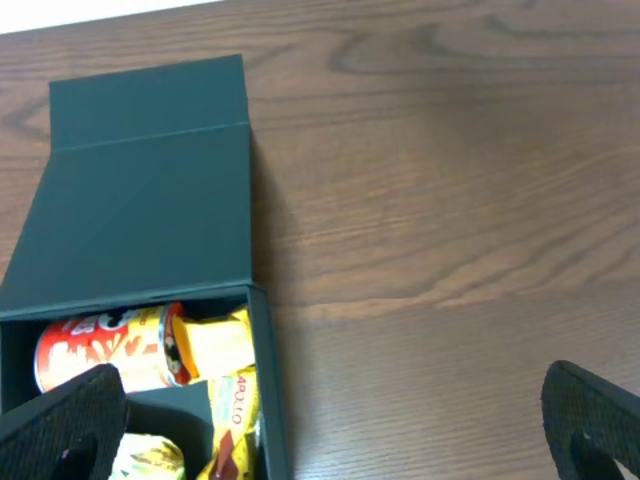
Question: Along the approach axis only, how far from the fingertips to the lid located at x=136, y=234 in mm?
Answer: Approximately 255 mm.

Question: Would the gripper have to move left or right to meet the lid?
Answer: Left.

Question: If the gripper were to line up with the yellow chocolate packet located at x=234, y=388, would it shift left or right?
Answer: Left.

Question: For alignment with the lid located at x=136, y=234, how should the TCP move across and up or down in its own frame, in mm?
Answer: Left by 160 mm, down by 75 mm.

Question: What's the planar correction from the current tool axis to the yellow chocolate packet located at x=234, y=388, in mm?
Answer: Left by 80 mm, down by 198 mm.

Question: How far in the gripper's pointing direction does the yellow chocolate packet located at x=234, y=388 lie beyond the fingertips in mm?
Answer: Approximately 208 mm.

